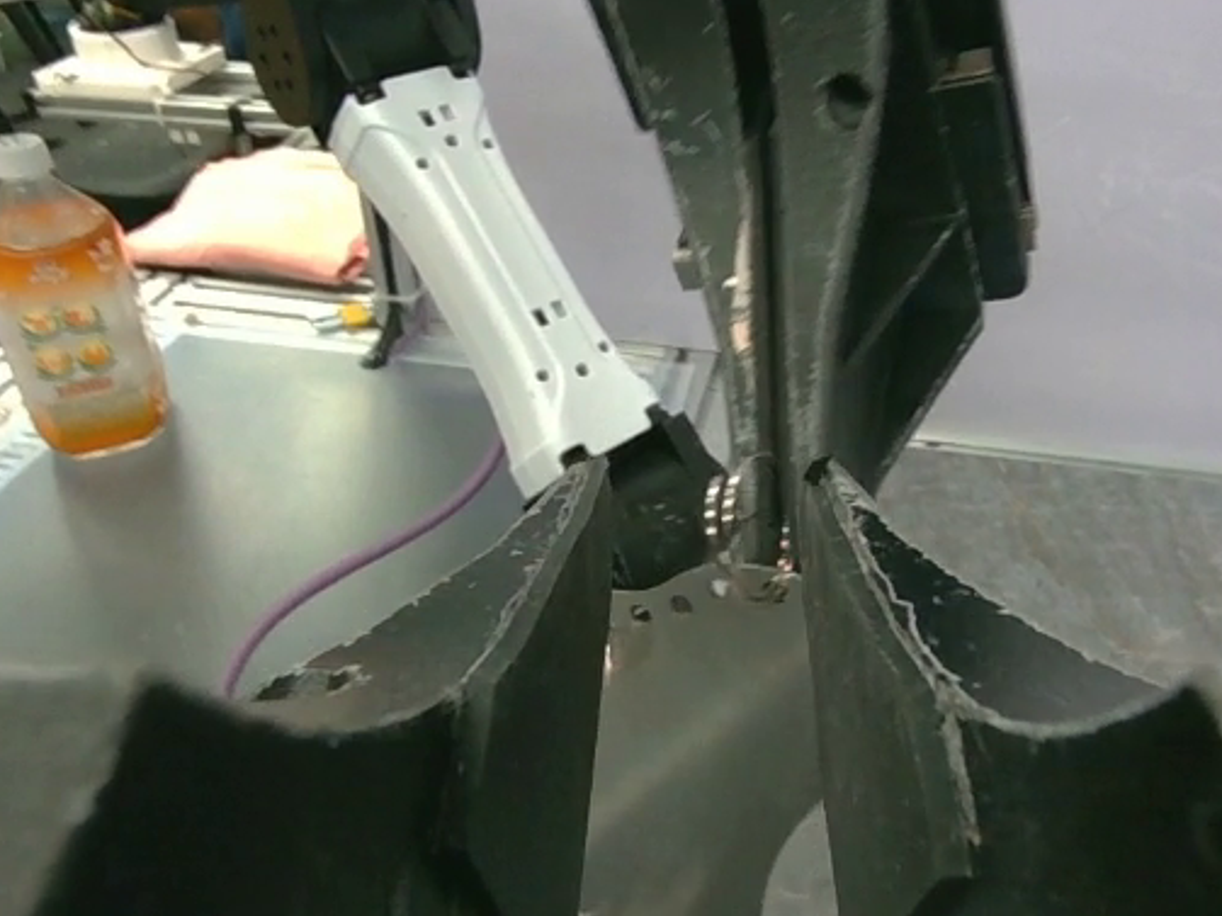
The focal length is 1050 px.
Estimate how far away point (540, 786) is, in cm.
8.8
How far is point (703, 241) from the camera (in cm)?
17.6
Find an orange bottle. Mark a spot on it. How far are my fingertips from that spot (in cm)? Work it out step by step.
Where the fingertips would meet: at (705, 481), depth ≈ 15.0 cm
Orange bottle: at (59, 287), depth ≈ 61.5 cm
Forward = object depth - fingertip depth = 61.5 - 15.0 = 46.5 cm
Right of the fingertips ≈ -38.6 cm
Down from the fingertips ≈ -6.1 cm
Distance = √(forward² + right² + down²) = √(46.5² + (-38.6)² + (-6.1)²) = 60.7 cm
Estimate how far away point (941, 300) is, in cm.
20.4
